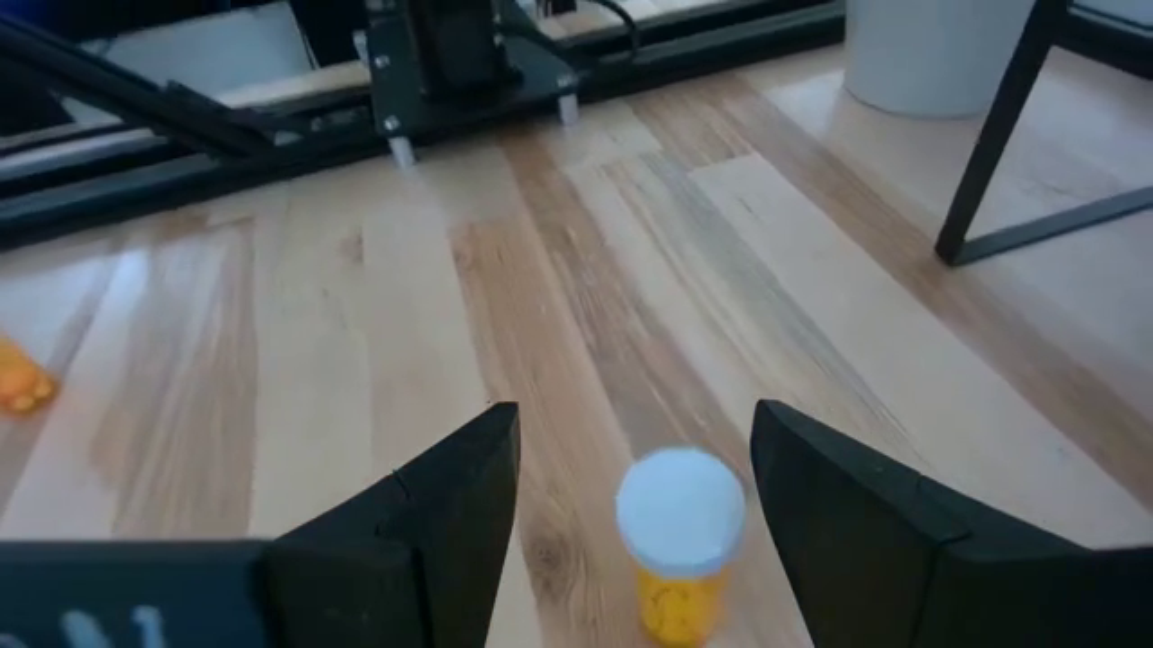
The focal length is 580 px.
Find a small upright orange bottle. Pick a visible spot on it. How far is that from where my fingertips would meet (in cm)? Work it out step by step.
Where the fingertips would meet: at (638, 426), depth ≈ 10.9 cm
Small upright orange bottle: at (680, 544), depth ≈ 11.4 cm
Forward = object depth - fingertip depth = 11.4 - 10.9 = 0.5 cm
Right of the fingertips ≈ 0.9 cm
Down from the fingertips ≈ 2.4 cm
Straight-line distance = sqrt(forward^2 + right^2 + down^2) = sqrt(0.5^2 + 0.9^2 + 2.4^2) = 2.6 cm
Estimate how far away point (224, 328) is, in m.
0.27
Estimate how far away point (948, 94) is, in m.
0.31
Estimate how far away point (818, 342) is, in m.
0.22
